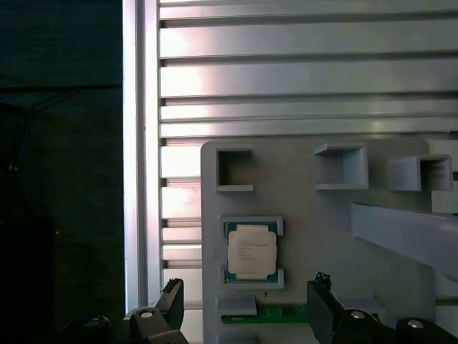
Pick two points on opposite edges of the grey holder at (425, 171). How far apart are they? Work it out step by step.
True size ~ 2.9 cm
Edges: (420, 155), (420, 190)
Size in pixels = 190 - 155 = 35 px
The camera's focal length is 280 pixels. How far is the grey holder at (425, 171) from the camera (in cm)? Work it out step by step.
Distance = focal length * true size / size in pixels = 280 * 2.9 / 35 = 23.2 cm
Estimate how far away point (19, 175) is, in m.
1.14
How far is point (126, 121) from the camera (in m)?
0.28
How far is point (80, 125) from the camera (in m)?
1.14
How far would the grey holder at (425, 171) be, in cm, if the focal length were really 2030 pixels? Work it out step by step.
Distance = focal length * true size / size in pixels = 2030 * 2.9 / 35 = 168.2 cm
